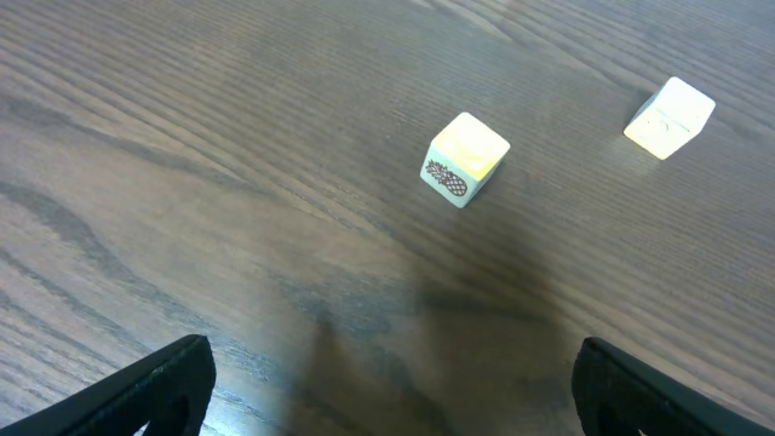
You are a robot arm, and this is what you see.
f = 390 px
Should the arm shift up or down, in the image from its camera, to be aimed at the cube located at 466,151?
up
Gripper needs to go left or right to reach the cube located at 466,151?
right
